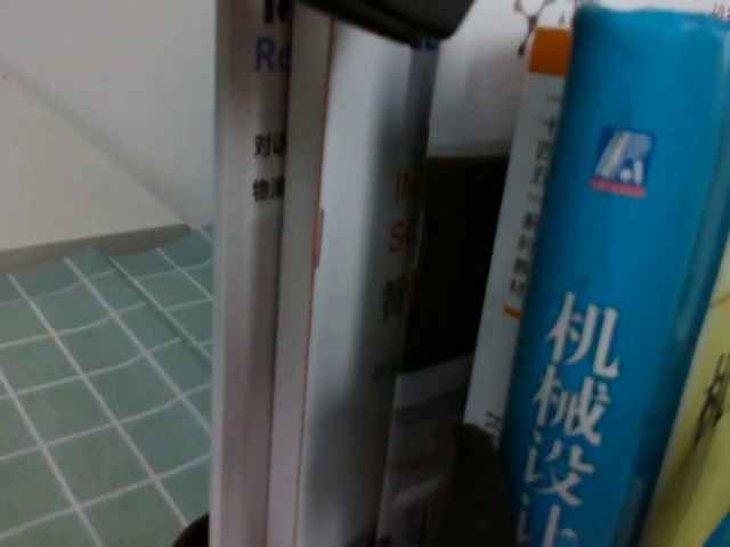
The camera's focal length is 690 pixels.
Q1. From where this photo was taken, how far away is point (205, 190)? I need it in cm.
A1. 69.1

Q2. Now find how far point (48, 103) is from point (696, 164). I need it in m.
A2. 0.643

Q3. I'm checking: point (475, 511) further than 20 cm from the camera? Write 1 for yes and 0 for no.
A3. 0

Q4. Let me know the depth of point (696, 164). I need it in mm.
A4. 81

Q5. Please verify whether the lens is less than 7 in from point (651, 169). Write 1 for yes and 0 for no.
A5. 1

